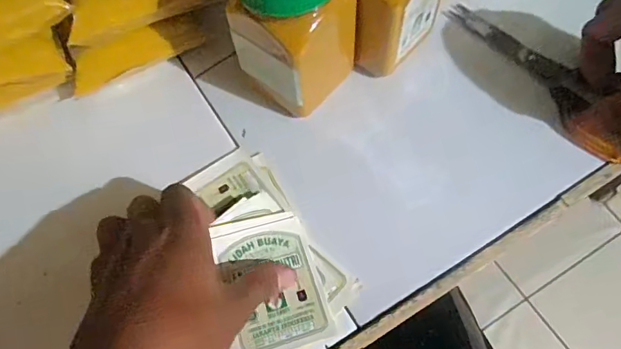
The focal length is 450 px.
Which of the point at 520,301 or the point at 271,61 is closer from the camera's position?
the point at 271,61

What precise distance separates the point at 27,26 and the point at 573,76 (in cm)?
38.6

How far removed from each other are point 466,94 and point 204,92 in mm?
202

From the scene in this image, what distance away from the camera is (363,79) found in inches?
13.87

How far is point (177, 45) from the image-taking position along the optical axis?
0.36m

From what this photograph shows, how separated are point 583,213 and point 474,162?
0.99m

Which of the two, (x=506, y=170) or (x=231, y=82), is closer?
(x=506, y=170)

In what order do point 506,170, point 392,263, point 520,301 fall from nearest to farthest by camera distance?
point 392,263
point 506,170
point 520,301

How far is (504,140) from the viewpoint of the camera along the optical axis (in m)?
0.33

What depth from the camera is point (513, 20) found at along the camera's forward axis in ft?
1.20

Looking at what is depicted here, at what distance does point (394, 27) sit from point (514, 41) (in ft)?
0.37

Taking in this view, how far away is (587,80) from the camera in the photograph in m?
0.33

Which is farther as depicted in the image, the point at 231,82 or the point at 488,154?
the point at 231,82

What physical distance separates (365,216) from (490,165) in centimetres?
9.7

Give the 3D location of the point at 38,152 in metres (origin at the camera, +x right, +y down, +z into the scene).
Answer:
(-0.205, -0.017, 0.332)

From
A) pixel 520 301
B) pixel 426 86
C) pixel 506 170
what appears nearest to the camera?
pixel 506 170

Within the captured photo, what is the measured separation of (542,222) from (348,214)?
12.7cm

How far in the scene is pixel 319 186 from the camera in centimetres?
31.1

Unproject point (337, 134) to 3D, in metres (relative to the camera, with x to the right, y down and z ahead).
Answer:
(0.019, -0.029, 0.331)

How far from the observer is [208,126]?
344mm

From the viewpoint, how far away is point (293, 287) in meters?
0.28

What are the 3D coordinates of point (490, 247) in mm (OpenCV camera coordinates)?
(115, 48, 289)

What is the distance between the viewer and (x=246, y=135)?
0.34 meters
